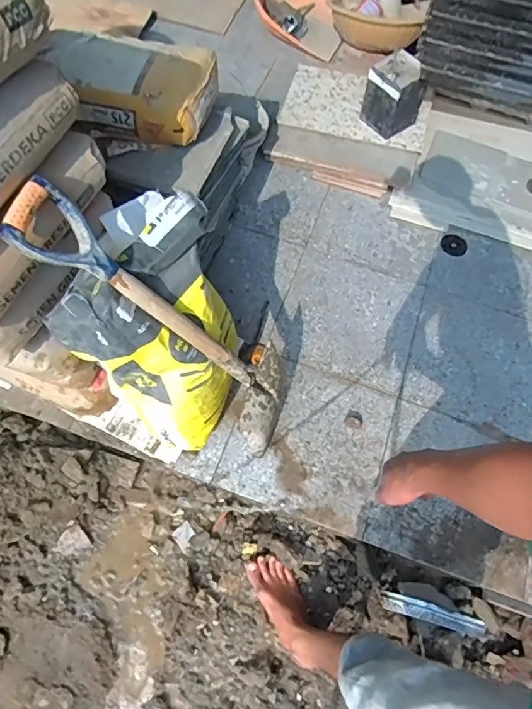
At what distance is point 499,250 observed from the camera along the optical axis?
152.7 centimetres

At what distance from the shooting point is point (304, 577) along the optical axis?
1147 mm

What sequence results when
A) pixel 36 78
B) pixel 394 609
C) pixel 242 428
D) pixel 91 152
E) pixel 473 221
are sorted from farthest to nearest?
pixel 473 221, pixel 394 609, pixel 242 428, pixel 91 152, pixel 36 78

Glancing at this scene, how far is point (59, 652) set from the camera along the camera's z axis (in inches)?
41.94

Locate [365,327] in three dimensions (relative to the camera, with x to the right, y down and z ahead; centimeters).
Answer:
(29.0, -7.8, 140.7)

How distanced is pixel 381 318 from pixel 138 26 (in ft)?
4.855

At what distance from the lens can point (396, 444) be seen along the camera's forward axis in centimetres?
126.7

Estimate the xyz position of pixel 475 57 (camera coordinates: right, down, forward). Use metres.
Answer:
(0.618, -0.877, 1.420)

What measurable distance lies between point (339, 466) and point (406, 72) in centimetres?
116.3

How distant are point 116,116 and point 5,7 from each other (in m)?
0.516

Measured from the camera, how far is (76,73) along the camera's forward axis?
3.525 feet

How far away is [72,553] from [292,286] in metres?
0.915

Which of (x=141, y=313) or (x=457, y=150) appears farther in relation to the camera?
(x=457, y=150)

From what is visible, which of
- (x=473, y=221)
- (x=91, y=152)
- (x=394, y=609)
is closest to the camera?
(x=91, y=152)

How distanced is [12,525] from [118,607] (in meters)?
0.314

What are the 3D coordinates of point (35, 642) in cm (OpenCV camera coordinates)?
(-51.3, 64.2, 107.2)

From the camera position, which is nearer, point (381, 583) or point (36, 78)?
point (36, 78)

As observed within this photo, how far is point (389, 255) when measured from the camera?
59.41 inches

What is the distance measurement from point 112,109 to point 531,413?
129.6cm

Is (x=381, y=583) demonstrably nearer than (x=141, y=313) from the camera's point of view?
No

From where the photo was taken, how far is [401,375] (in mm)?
1343

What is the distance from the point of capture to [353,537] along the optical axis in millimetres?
1171

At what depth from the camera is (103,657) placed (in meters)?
1.057
